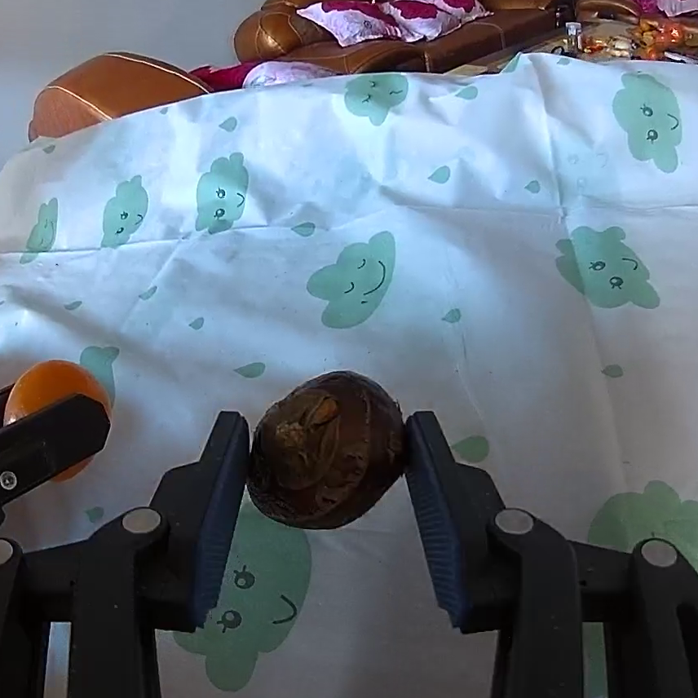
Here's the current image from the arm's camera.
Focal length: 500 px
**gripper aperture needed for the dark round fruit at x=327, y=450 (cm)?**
Approximately 4.1 centimeters.

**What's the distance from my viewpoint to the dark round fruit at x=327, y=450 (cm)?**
Estimated at 10.5 centimeters.

